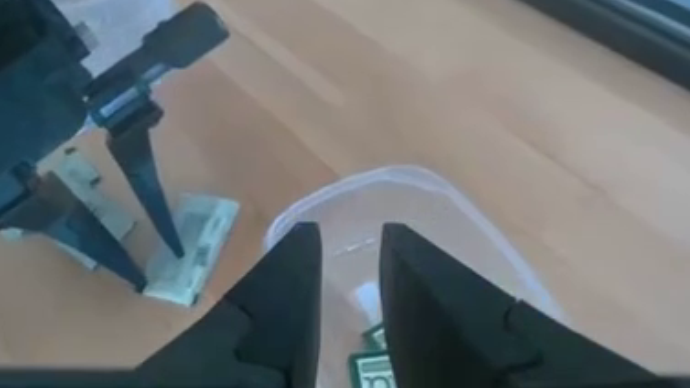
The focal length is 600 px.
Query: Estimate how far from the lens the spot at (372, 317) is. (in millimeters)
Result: 291 mm
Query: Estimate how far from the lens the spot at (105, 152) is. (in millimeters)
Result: 351 mm
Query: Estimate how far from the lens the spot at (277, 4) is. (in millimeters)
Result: 433 mm
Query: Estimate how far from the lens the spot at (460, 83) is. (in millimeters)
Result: 382 mm
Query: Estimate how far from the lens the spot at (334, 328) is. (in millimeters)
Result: 287 mm
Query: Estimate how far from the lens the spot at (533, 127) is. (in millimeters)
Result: 359 mm
